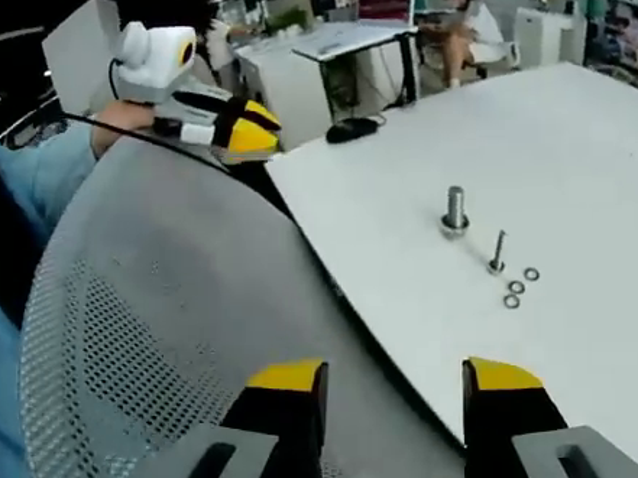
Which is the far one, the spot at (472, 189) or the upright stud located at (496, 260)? The spot at (472, 189) lies farther out.
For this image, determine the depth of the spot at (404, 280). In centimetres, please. 33.7 cm from the camera.
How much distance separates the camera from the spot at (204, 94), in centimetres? 29.5 cm from the camera.
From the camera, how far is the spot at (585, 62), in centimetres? The spot at (585, 62) sits about 249.0 cm away.
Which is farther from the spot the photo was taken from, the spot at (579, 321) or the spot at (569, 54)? The spot at (569, 54).
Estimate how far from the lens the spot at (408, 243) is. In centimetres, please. I'd estimate 37.4 cm.
